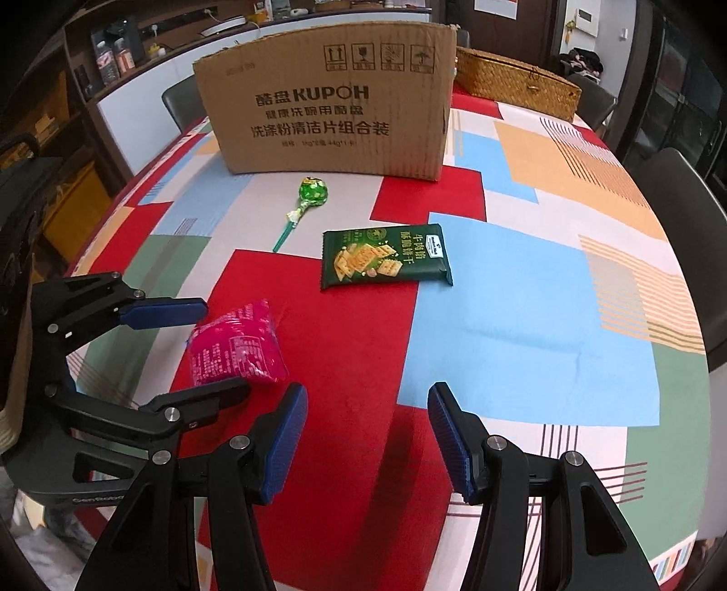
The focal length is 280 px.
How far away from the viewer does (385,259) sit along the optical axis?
17.9 cm

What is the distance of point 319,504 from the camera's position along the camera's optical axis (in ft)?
0.395

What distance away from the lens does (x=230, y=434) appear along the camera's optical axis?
0.140 meters

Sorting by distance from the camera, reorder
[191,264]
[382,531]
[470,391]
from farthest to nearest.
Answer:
[191,264], [470,391], [382,531]

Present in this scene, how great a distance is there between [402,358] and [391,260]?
64 mm

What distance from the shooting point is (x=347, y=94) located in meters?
0.169

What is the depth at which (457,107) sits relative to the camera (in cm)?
34.8

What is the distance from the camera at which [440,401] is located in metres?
0.104

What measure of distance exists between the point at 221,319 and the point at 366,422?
0.098 m

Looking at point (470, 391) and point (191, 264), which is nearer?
point (470, 391)

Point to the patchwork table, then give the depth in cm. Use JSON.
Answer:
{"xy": [523, 318], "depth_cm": 16.6}

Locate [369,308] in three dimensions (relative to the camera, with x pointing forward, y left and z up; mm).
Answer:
(176, -1, 3)

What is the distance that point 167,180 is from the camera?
0.296 metres

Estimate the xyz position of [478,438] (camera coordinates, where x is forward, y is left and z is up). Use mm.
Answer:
(80, -36, -41)

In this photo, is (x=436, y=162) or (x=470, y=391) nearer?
(x=470, y=391)

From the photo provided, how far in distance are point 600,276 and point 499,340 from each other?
132 mm

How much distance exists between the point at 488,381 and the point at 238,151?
30.5 cm

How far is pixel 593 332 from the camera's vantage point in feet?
0.513
